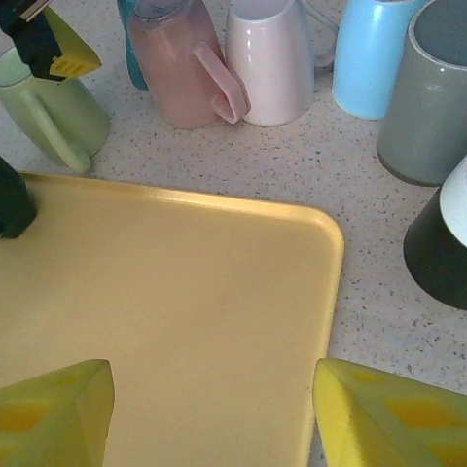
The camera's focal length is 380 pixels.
To push the light blue mug seen at (371, 53) toward the grey mug seen at (449, 88), should I put my hand on the right or left side of the light blue mug seen at (371, 53), as seen from the camera? -> left
Put a dot at the midpoint of the grey mug seen at (449, 88) and the light blue mug seen at (371, 53): is the grey mug seen at (449, 88) to the dot's right or left? -> right
If the light green mug seen at (54, 117) slid sideways at a constant speed, which way, left or right, would get it out of the photo later? -> right
Seen from the wrist camera, if the arm fetches the pale pink mug seen at (269, 58) and brings it back to the gripper's starting point, is the trip out a move to the left? -> no
Would a camera move just long enough to touch the light green mug seen at (54, 117) be too short to touch the grey mug seen at (449, 88)? -> no
